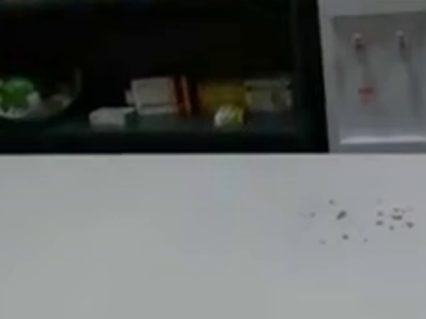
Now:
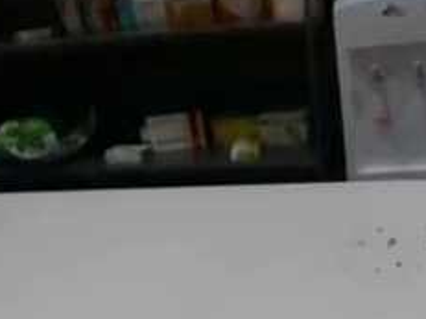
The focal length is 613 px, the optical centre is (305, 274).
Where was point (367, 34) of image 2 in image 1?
[351, 2]
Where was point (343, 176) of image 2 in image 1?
[326, 146]
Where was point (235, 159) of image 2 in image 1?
[219, 125]
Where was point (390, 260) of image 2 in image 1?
[338, 232]
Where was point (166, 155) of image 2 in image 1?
[151, 119]
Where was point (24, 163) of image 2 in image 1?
[8, 123]
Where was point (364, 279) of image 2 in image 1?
[311, 249]
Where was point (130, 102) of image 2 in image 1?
[115, 64]
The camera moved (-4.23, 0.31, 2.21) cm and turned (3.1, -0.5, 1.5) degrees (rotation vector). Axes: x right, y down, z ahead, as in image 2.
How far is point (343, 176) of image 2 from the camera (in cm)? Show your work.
In image 1: (326, 146)
Lens distortion: small
Without the rotation = (326, 146) rotated by (-3.1, 0.5, -1.5) degrees = (328, 180)
Shift in x = 328 - 343 = -15 px
Pixels from centre = 328 - 305 = 23 px
Depth = (focal length * move right - pixels from centre * move ahead) / shift = (613 * (-4.23) - 23 * 2.21) / (-15) = (-2592.99 - 50.83) / (-15) = -2643.82 / (-15) = 176.3 cm
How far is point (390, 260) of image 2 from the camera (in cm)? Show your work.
In image 1: (338, 232)
Lens distortion: small
Without the rotation = (338, 232) rotated by (-3.1, 0.5, -1.5) degrees = (343, 264)
Shift in x = 343 - 390 = -47 px
Pixels from centre = 343 - 305 = 38 px
Depth = (focal length * move right - pixels from centre * move ahead) / shift = (613 * (-4.23) - 38 * 2.21) / (-47) = (-2592.99 - 83.98) / (-47) = -2676.97 / (-47) = 57.0 cm
